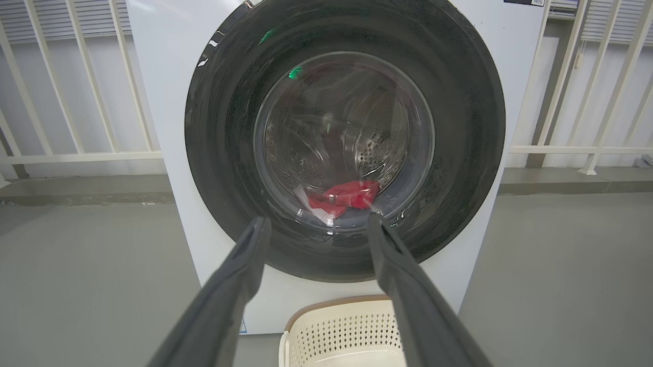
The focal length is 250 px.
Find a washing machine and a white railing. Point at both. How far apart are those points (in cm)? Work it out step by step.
Washing machine: pixel (336, 103), depth ≈ 40.9 cm
White railing: pixel (599, 148), depth ≈ 114.9 cm
Offset in the image plane ≈ 131.3 cm
Depth offset = 114.9 − 40.9 = 74.0 cm
Total distance = √(offset in the image plane² + depth offset²) = √(131.3² + 74.0²) = 150.7 cm
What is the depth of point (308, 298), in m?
0.520
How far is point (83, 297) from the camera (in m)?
0.665
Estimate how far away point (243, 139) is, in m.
0.377
